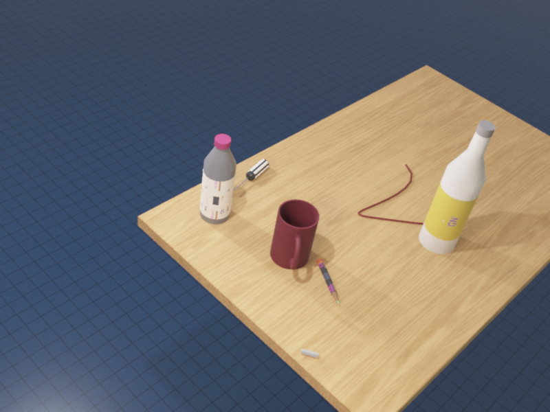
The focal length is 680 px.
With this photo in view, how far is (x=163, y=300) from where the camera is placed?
7.370 ft

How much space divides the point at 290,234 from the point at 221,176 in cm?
17.2

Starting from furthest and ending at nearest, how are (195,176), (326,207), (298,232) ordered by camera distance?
(195,176) → (326,207) → (298,232)

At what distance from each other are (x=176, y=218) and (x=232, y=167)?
172 mm

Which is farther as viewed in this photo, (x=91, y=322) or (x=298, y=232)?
(x=91, y=322)

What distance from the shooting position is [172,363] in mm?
2078

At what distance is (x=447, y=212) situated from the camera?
131.7cm

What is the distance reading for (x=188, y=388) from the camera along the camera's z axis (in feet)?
6.64

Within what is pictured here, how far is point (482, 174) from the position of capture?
126.5cm

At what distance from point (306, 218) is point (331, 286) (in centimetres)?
14.0

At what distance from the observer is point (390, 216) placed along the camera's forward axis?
1453mm

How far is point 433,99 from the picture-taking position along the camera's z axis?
5.946 ft

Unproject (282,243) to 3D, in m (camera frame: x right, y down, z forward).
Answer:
(0.015, 0.070, 1.265)

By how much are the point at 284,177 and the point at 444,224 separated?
1.199 feet

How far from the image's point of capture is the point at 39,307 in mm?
2158

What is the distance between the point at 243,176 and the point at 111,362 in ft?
2.93

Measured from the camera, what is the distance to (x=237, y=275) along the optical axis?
127.5cm

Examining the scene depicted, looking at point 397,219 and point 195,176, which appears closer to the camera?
point 397,219

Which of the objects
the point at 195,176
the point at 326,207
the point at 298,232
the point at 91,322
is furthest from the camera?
the point at 195,176

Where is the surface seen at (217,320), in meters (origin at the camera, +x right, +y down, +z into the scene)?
(-0.187, 0.374, 2.219)

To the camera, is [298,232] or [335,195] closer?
[298,232]

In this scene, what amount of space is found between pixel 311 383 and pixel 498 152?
83.8 cm

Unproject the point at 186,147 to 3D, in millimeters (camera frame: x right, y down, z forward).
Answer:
(-368, -245, 2834)
